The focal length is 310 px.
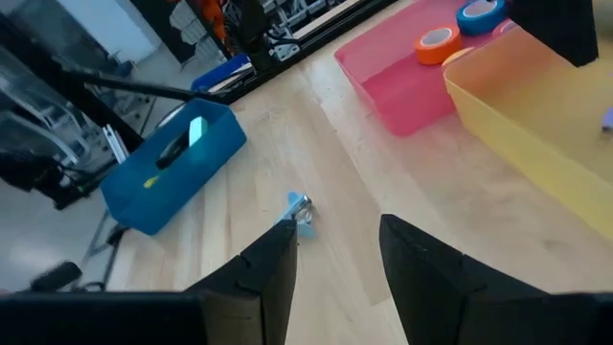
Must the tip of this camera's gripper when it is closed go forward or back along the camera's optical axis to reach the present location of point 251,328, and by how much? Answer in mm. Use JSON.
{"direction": "back", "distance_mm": 57}

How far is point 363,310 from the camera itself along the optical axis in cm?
26.7

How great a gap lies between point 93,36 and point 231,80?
4.12 metres

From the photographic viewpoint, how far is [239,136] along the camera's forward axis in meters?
0.55

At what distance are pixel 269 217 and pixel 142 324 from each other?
37.0cm

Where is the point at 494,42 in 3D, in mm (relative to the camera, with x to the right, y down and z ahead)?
(190, -134, 312)

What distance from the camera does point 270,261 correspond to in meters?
0.07

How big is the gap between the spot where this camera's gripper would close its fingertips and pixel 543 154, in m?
0.21

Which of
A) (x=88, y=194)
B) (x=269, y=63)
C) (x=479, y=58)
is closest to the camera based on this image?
(x=479, y=58)

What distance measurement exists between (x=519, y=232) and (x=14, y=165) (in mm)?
946

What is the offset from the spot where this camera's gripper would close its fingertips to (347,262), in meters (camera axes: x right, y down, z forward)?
(0.029, 0.067, 0.196)

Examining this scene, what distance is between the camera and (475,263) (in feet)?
0.23

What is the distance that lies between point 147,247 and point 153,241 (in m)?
0.01

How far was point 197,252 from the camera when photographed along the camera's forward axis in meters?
0.42

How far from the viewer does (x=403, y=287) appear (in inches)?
3.36

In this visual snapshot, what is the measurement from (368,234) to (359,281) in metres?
0.05

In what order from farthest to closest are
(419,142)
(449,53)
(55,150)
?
(55,150) > (449,53) > (419,142)

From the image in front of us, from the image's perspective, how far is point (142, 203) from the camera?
0.47 meters

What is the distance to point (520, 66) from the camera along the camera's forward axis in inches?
13.14

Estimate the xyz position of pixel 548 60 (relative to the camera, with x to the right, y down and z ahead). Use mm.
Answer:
(262, -124, 334)

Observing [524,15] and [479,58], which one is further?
[479,58]

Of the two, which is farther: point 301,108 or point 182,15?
point 182,15

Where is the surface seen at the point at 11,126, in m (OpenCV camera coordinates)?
(-2.464, -0.406, 2.561)

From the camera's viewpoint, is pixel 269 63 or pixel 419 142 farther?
pixel 269 63

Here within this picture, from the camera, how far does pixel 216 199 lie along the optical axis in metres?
0.49

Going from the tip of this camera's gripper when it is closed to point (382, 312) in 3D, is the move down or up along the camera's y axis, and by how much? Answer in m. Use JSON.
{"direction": "down", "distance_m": 0.096}

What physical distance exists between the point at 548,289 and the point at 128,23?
4746 mm
